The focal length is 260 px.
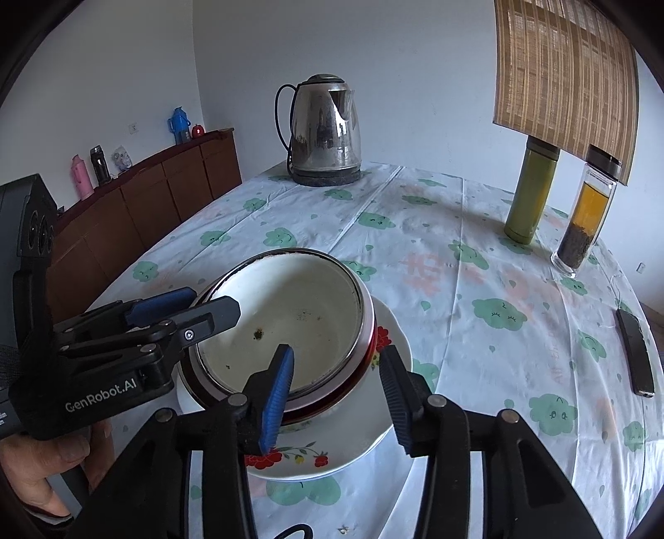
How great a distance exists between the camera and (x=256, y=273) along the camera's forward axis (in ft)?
0.588

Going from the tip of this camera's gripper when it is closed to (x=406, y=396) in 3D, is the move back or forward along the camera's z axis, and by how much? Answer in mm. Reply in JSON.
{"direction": "back", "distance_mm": 47}

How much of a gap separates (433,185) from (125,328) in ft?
1.927

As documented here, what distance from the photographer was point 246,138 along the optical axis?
77.00 inches

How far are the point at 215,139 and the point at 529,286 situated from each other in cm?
239.6

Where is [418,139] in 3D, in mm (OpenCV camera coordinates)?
(557, -970, 1428)

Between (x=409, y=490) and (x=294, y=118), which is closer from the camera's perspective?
(x=409, y=490)

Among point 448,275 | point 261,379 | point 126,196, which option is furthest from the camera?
point 126,196

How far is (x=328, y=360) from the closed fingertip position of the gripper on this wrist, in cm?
4.1

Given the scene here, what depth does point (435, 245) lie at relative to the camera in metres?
0.341

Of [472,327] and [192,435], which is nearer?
[192,435]

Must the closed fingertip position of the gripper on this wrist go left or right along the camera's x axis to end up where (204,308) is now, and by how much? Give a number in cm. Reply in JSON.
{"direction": "left", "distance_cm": 7.1}

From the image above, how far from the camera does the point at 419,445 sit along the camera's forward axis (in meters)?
0.065

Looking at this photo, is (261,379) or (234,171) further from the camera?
(234,171)

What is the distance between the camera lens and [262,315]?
191 mm

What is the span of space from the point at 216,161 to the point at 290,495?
241.8cm

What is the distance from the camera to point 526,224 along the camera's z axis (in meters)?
0.332

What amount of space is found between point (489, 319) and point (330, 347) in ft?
0.610

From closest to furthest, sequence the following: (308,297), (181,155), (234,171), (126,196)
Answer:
(308,297)
(126,196)
(181,155)
(234,171)

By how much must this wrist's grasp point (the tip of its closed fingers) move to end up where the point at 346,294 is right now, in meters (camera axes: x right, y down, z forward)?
(0.006, -0.031, 0.032)

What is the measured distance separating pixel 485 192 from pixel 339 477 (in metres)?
0.633

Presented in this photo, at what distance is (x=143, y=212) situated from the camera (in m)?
1.432

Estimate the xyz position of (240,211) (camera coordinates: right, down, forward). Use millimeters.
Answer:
(-180, -142, 448)

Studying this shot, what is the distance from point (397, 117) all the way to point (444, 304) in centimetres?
161.8

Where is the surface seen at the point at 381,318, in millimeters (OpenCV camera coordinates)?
(37, 26, 202)

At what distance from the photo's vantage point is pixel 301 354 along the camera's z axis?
17.8cm

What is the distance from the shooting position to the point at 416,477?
139mm
